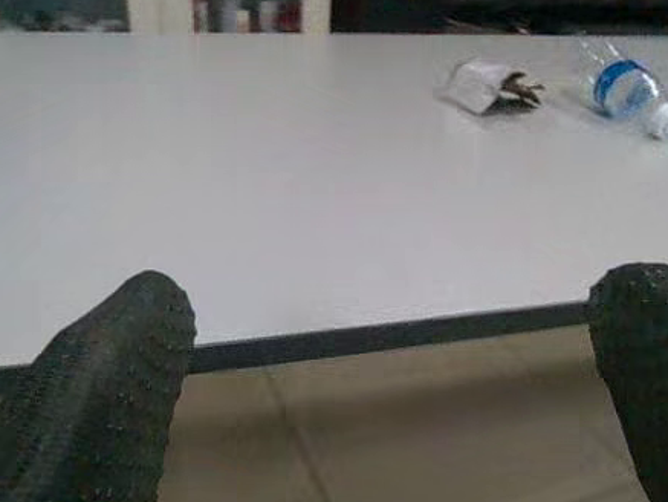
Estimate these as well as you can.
Q1. Depth reading at point (581, 135)?
A1. 528 mm

Q2. What is the distance between the camera and point (286, 257)?
A2. 329 mm

Q3. Where along the depth axis is point (246, 241), counting from the camera?
A3. 342 mm

Q4. What distance separates point (242, 257) from point (103, 28)?
A4. 1079 mm

